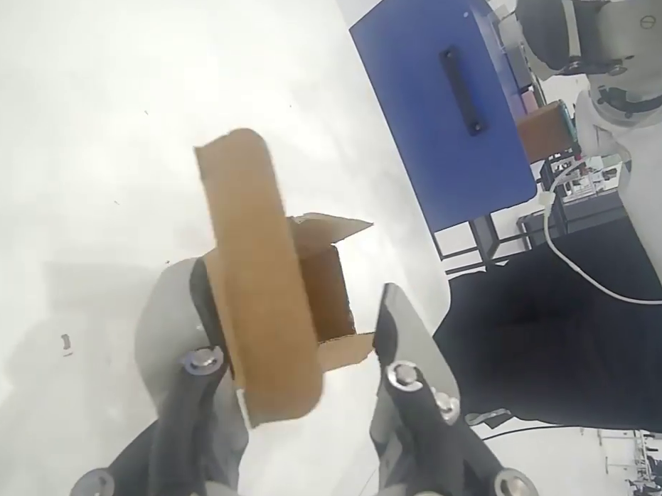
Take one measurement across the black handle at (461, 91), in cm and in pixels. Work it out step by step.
True span ≈ 14.0 cm
Opposite edges: (446, 48), (477, 134)
Span in the image = √((477 − 446)² + (134 − 48)²) = 91 px
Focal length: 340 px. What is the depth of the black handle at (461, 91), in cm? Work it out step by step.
Distance from the camera = focal length × true span ÷ span in the image = 340 × 14.0 ÷ 91 = 52.3 cm
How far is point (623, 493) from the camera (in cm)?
499.5
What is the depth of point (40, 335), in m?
0.170
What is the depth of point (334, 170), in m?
0.400
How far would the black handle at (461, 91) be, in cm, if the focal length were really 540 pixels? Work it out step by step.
Distance from the camera = focal length × true span ÷ span in the image = 540 × 14.0 ÷ 91 = 83.1 cm
